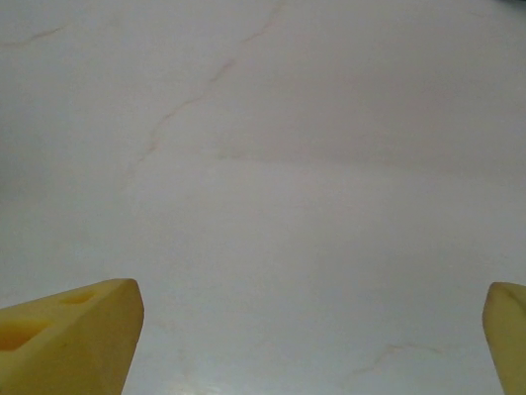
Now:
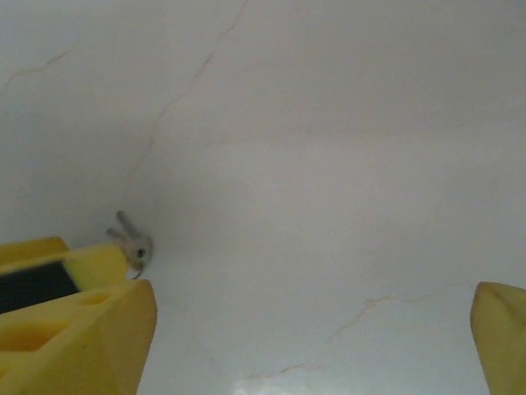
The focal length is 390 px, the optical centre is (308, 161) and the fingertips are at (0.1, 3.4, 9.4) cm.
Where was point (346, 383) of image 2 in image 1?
out of view
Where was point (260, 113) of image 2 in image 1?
[282, 130]
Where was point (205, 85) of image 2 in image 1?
[222, 92]
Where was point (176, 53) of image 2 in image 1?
[191, 52]
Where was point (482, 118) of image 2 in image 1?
out of view
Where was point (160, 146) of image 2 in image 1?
[163, 151]
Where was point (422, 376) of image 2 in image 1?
out of view
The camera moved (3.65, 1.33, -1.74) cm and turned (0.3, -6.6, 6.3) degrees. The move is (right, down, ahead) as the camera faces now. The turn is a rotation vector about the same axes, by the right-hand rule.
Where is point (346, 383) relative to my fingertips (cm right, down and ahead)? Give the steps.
Match in image 1: out of view, so can't triangulate
Depth ≈ 18.9 cm
Right of the camera ≈ 1.9 cm
Down from the camera ≈ 10.9 cm
From the fingertips = (right, down, depth) - fingertips = (1.9, 10.9, 18.9) - (0.1, 3.4, 9.4) = (1.8, 7.5, 9.5) cm
Between the fingers? no
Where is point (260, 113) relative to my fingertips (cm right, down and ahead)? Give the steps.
Match in image 1: (282, 130)
Lens distortion: small
With the camera's turn undone = (282, 130) rotated by (-0.3, 6.6, -6.3) degrees = (324, 133)
Disparity in x = 324 - 260 = 64 px
Pixels from centre = 324 - 308 = 16 px
Depth = (focal length × move right - pixels from centre × move ahead) / disparity = (390 × 3.65 - 16 × (-1.74)) / 64 = (1423.5 - (-27.84)) / 64 = 1451.34 / 64 = 22.7 cm
Right of the camera = (x - centre x) × depth / focal length = (260 - 308) × 22.7 / 390 = -2.8 cm
Down from the camera = (y - centre y) × depth / focal length = (113 - 161) × 22.7 / 390 = -2.8 cm
From the fingertips = (right, down, depth) - fingertips = (-2.8, -2.8, 22.7) - (0.1, 3.4, 9.4) = (-2.9, -6.2, 13.3) cm
Between the fingers? no
